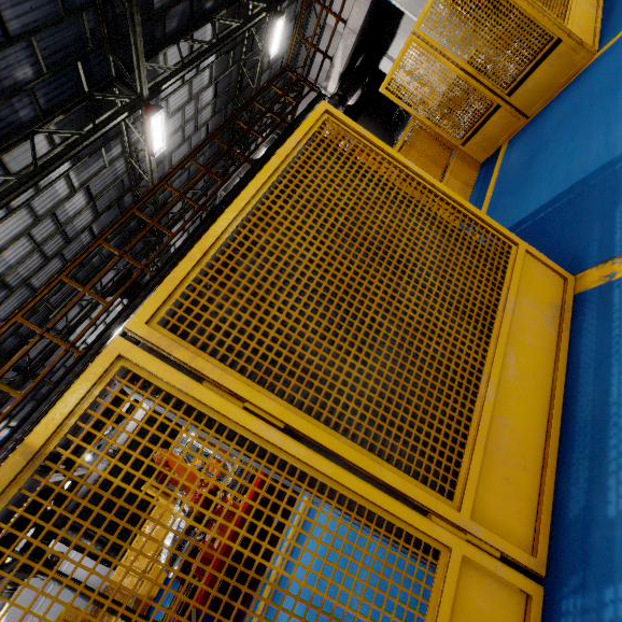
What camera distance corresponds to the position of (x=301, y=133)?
2.15 metres

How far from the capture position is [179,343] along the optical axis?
4.95 feet

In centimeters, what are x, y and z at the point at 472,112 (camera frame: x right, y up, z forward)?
(275, 337, 576)

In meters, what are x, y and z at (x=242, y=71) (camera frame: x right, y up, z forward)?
(-3.33, 11.68, 16.54)

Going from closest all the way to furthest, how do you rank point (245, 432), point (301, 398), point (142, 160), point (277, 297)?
point (245, 432)
point (301, 398)
point (277, 297)
point (142, 160)

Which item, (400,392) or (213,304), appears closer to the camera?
(213,304)

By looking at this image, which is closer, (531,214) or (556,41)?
(531,214)

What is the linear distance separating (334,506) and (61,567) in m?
31.0

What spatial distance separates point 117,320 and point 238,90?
15.2 m

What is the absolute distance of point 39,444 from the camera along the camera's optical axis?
122 cm

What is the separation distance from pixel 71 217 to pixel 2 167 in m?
3.39

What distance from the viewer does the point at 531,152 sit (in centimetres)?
451

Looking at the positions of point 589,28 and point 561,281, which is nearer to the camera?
point 561,281

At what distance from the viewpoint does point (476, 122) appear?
5852 mm

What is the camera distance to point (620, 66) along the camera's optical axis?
3682 millimetres

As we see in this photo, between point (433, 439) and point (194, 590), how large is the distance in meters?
7.29

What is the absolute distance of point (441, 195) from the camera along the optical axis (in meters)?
2.42

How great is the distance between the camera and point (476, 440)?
1796 mm

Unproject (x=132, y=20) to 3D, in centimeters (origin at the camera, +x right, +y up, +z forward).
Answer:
(-416, 677, 791)

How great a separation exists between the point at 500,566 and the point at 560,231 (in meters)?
2.70

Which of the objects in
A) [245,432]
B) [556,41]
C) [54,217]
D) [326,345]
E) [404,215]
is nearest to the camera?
[245,432]

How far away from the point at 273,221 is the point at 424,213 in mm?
1026

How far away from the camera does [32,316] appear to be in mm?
13057
